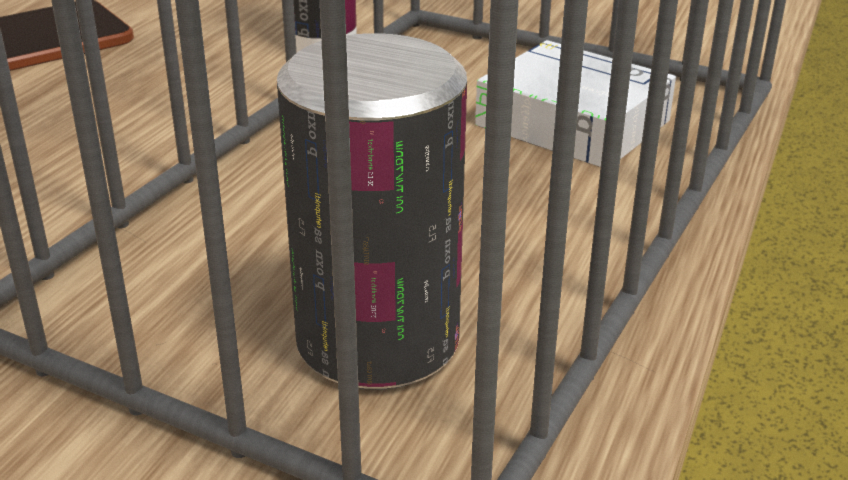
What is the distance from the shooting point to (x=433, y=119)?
352mm

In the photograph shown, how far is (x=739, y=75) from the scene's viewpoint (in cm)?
53.4

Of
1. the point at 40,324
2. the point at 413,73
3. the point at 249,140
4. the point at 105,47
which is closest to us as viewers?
the point at 413,73

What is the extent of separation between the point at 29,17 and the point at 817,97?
2.18 m

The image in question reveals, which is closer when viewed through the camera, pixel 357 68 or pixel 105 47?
pixel 357 68

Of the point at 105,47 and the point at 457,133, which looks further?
the point at 105,47

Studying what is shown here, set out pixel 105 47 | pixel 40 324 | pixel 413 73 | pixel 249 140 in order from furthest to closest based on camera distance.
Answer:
pixel 105 47
pixel 249 140
pixel 40 324
pixel 413 73

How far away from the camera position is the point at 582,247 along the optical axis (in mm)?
496

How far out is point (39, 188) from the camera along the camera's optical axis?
53.9 cm

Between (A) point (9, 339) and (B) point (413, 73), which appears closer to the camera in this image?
(B) point (413, 73)

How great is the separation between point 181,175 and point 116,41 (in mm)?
200

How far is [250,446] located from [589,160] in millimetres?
268

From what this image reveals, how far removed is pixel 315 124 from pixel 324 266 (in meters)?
0.06

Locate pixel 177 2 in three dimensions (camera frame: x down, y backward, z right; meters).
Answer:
(-0.064, -0.289, -0.067)

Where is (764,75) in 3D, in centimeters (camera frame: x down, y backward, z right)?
(-9.7, -62.7, 20.0)

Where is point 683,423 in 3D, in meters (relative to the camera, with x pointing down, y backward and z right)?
(0.068, -0.396, 0.096)

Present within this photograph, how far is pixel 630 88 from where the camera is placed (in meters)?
0.58

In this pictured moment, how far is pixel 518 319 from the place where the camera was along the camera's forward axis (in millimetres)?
449

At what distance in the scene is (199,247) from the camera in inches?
19.46

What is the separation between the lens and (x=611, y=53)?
666mm

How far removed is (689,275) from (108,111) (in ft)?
0.89

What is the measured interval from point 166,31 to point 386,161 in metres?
0.20

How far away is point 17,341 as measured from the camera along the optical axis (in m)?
0.42
